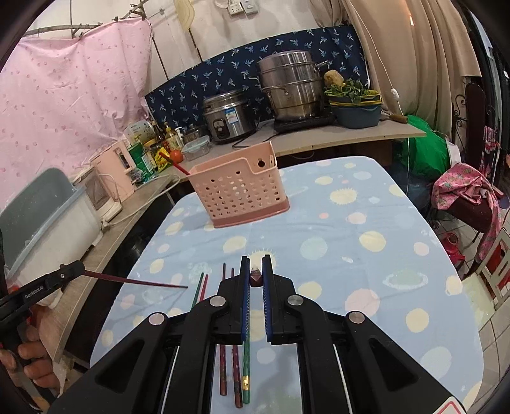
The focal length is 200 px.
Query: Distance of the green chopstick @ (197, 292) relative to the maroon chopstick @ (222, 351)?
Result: 5.0 in
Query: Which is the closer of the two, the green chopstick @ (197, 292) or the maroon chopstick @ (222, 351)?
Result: The maroon chopstick
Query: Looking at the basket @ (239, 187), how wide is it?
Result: 7.1 in
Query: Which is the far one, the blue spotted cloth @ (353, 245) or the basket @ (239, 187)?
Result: The basket
